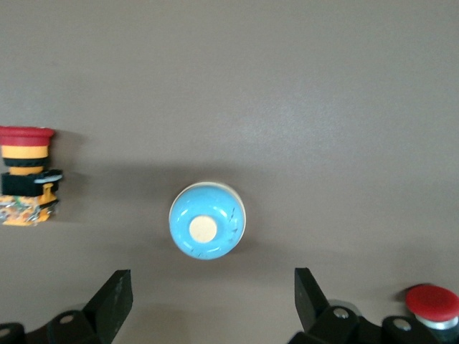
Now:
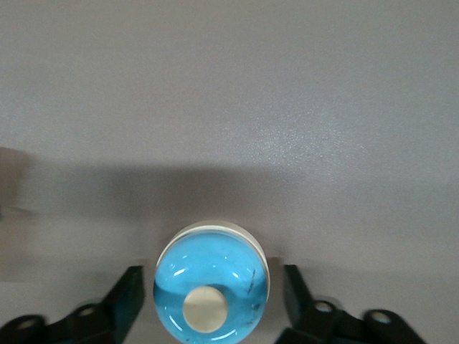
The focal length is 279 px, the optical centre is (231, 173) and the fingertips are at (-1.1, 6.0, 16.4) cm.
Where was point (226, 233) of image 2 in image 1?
[216, 186]
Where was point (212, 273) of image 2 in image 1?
[207, 208]
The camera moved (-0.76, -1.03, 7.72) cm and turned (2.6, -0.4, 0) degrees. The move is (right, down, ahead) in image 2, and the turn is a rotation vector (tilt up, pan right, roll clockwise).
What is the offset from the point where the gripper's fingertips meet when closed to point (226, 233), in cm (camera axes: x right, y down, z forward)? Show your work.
In image 1: (216, 186)
Lens distortion: small
Corrected for the turn = (216, 186) rotated by (-2.6, 0.4, 0) degrees = (218, 199)
Shift in y = 199 - 233 = -34 px
Pixels from centre = 199 - 173 = 26 px
Depth = (focal length * move down - pixels from centre * move ahead) / shift = (279 * (-1.03) - 26 * 7.72) / (-34) = (-287.37 - 200.72) / (-34) = -488.09 / (-34) = 14.4 cm
Right of the camera = (x - centre x) * depth / focal length = (226 - 231) * 14.4 / 279 = -0.3 cm
Down from the camera = (y - centre y) * depth / focal length = (233 - 173) * 14.4 / 279 = 3.1 cm
From the fingertips = (right, down, depth) - fingertips = (-0.3, 3.1, 14.4) - (-1.1, 6.0, 16.4) = (0.8, -2.9, -2.0) cm
Would closing now pinch that exact spot? no
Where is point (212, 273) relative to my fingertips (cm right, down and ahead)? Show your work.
In image 1: (207, 208)
Lens distortion: small
Corrected for the turn = (207, 208) rotated by (-2.6, 0.4, 0) degrees = (209, 221)
Shift in y = 221 - 273 = -52 px
Pixels from centre = 221 - 173 = 48 px
Depth = (focal length * move down - pixels from centre * move ahead) / shift = (279 * (-1.03) - 48 * 7.72) / (-52) = (-287.37 - 370.56) / (-52) = -657.93 / (-52) = 12.7 cm
Right of the camera = (x - centre x) * depth / focal length = (212 - 231) * 12.7 / 279 = -0.9 cm
Down from the camera = (y - centre y) * depth / focal length = (273 - 173) * 12.7 / 279 = 4.6 cm
From the fingertips = (right, down, depth) - fingertips = (-0.9, 4.6, 12.7) - (-1.1, 6.0, 16.4) = (0.2, -1.4, -3.7) cm
Would closing now pinch that exact spot? maybe
